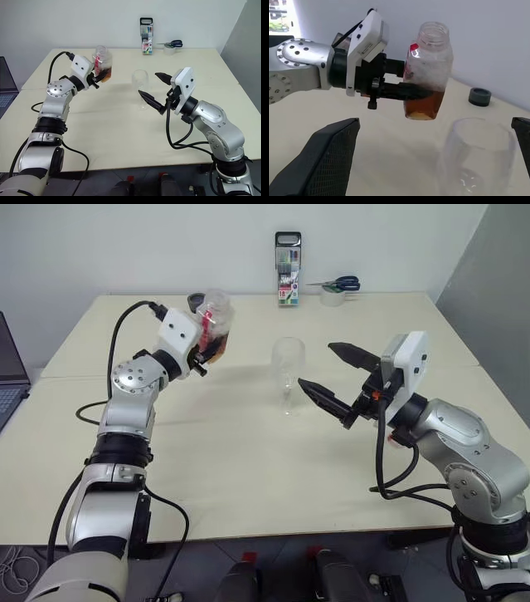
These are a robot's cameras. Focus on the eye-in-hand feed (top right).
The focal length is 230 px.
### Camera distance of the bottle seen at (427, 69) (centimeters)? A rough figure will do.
28

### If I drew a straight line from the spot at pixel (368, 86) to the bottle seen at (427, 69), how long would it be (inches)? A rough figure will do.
3

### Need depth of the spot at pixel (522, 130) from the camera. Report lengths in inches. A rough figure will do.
4

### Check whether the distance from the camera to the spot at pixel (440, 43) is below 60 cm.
yes

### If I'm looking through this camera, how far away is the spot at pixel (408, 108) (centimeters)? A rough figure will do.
33

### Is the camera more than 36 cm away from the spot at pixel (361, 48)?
no

